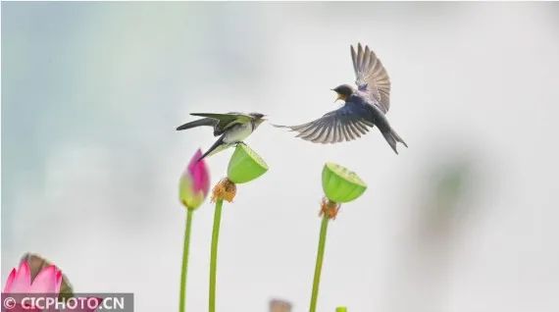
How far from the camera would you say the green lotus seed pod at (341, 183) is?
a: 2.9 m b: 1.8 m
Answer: b
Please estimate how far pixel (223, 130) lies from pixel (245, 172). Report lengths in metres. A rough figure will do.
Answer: 0.1 m.
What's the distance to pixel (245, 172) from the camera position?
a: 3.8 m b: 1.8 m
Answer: b
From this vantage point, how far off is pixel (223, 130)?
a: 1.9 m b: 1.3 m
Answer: a
